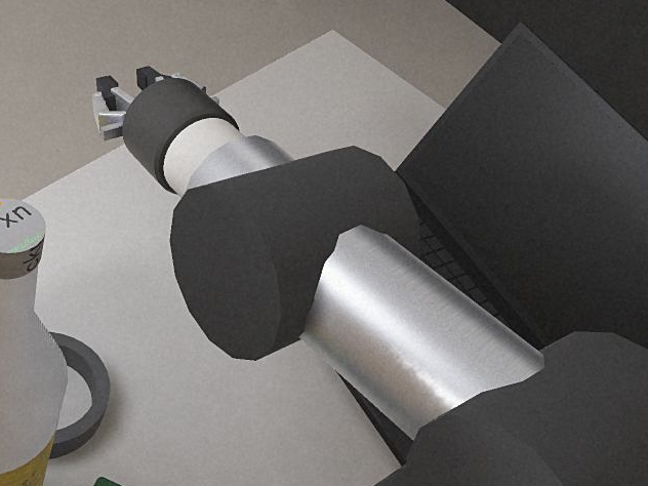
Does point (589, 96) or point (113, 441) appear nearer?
point (113, 441)

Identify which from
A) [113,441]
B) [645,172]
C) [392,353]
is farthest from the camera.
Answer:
[645,172]

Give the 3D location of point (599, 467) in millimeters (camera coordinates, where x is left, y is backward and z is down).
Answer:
(-122, -348, 99)

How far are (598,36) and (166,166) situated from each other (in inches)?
99.33

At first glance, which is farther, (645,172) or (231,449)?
(645,172)

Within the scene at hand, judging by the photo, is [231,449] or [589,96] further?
[589,96]

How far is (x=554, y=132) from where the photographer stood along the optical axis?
814mm

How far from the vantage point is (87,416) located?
22.76 inches

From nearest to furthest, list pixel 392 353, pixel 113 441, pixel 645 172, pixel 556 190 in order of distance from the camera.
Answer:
pixel 392 353
pixel 113 441
pixel 645 172
pixel 556 190

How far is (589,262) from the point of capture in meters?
0.793

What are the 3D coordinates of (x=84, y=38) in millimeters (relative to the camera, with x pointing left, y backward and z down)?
(637, -2092, -545)

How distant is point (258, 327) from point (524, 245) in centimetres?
46.9

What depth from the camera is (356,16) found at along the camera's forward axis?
2.700 m

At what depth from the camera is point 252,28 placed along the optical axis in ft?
7.936

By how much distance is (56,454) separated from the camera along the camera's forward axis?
57.0cm

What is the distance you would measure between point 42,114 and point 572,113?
1.401m

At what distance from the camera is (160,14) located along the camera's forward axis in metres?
2.290

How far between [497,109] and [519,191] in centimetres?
9.3

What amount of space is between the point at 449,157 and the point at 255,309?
0.504 metres

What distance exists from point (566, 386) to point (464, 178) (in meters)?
0.517

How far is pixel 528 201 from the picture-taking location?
2.731ft

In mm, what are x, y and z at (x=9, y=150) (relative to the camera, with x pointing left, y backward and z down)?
(695, -1738, -205)

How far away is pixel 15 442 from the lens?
38.6cm
